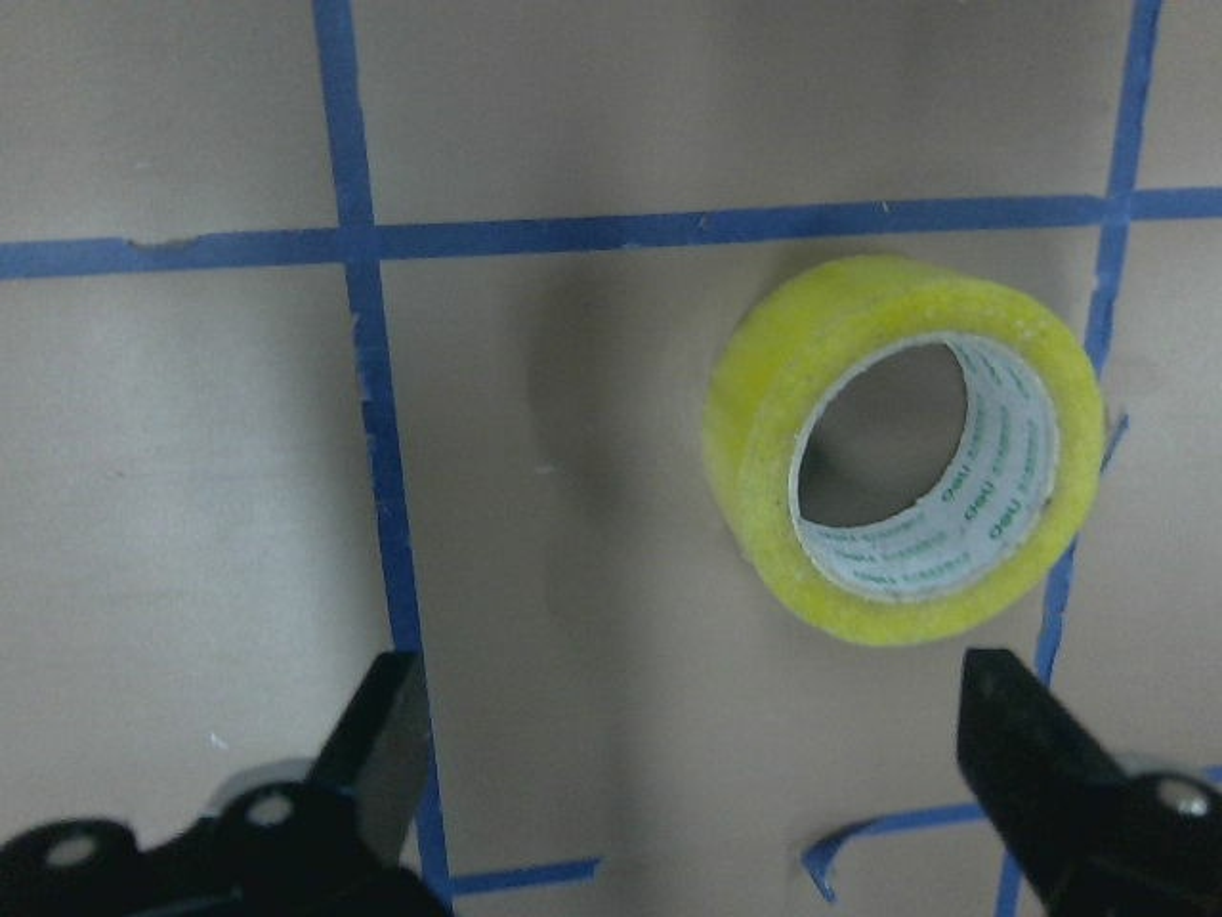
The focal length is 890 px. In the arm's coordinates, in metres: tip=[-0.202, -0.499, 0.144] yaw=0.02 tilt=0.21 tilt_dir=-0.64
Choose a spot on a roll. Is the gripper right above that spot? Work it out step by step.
Roll: at (930, 572)
Where the gripper would land: (598, 434)
Offset right in the picture ~ 0.102 m
Offset up in the picture ~ -0.042 m
Picture right, in the arm's axes = (cos(yaw), sin(yaw)) = (cos(0.02), sin(0.02)) = (1.000, 0.020)
Picture up, in the arm's axes = (-sin(yaw), cos(yaw)) = (-0.020, 1.000)
Move = offset right * picture right + offset up * picture up = 0.102 * (1.000, 0.020) + (-0.042) * (-0.020, 1.000) = (0.103, -0.040) m
Target = tip + move = (-0.202, -0.499) + (0.103, -0.040) = (-0.099, -0.539) m
Length of the move = sqrt(0.103**2 + (-0.040)**2) = 0.110 m
Lined up (within 0.02 m)? 0.110 >= 0.02, so no
